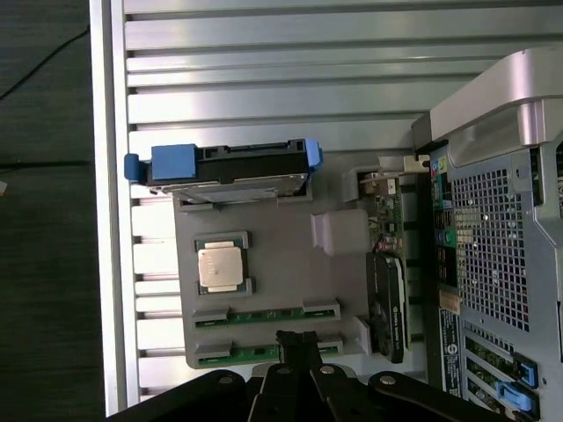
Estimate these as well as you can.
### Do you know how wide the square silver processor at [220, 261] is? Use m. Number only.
0.043

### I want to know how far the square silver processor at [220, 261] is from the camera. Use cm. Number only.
34.3

